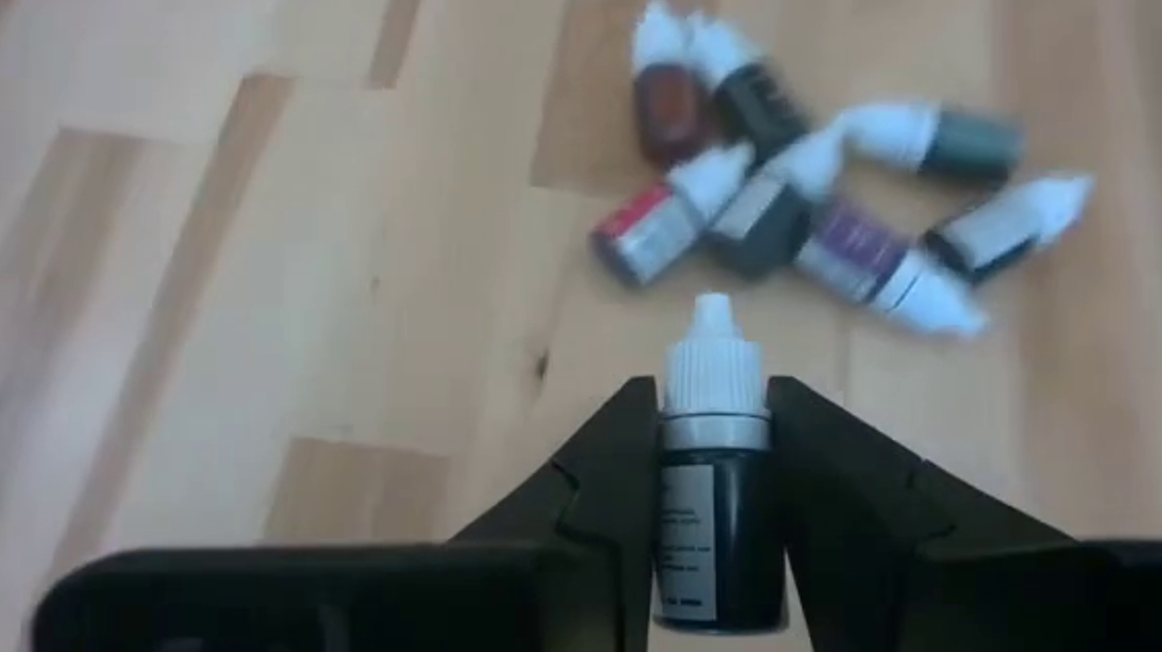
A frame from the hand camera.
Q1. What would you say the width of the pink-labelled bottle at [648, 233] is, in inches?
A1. 0.6 inches

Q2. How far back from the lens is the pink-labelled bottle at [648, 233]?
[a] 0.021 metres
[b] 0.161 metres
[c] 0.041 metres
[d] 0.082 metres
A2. b

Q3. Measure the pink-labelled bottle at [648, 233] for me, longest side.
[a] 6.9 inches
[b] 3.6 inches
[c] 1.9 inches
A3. c

